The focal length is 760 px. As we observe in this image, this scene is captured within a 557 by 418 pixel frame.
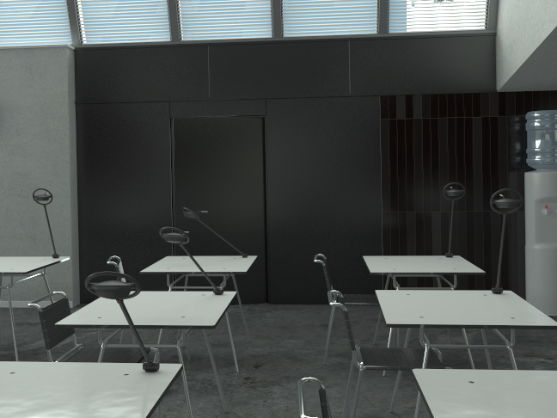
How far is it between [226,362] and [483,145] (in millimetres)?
3403

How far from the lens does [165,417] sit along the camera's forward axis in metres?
4.08

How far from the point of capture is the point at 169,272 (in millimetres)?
4917

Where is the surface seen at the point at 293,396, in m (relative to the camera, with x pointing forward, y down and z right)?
(4.46, 1.08, 0.08)

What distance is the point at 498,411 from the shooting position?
6.88ft

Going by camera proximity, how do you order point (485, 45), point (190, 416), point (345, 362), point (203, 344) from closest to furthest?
1. point (190, 416)
2. point (345, 362)
3. point (203, 344)
4. point (485, 45)

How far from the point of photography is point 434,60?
23.5 ft

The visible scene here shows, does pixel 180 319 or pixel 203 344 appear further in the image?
pixel 203 344

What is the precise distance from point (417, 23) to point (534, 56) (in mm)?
1432

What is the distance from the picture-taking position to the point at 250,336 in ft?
19.7

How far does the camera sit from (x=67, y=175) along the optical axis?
720 centimetres

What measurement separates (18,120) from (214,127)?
6.24 ft

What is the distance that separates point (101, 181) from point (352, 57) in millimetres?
2710

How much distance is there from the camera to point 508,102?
7151mm

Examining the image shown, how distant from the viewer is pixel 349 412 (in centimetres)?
417

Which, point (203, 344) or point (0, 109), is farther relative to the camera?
point (0, 109)

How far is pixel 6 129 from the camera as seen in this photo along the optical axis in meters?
7.21

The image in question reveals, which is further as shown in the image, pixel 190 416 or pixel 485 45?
pixel 485 45

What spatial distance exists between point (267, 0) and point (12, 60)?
253 centimetres

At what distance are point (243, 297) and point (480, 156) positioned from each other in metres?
2.59

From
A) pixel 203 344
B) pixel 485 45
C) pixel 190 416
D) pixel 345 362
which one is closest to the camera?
pixel 190 416

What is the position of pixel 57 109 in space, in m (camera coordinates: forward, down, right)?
(7.18, -0.95, -2.13)

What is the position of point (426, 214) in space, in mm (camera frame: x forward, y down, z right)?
(7244, 49, 1383)
